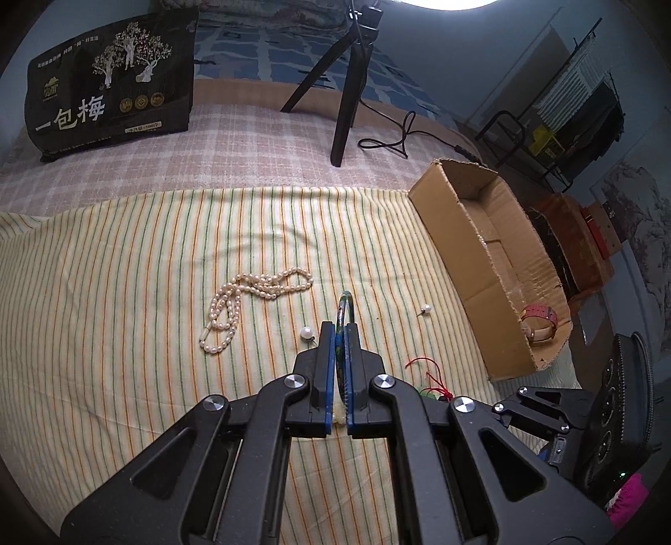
A straight line from pixel (508,343) to the striped cloth at (126,294) would be 13.1 inches long.
From the look of it, the striped cloth at (126,294) is 5.7 inches from the camera.
Relative to the camera, pixel (508,343) sits at a depth of 7.9 inches.
Between pixel (473,234) and pixel (412,266), the distance is 2.8 inches.
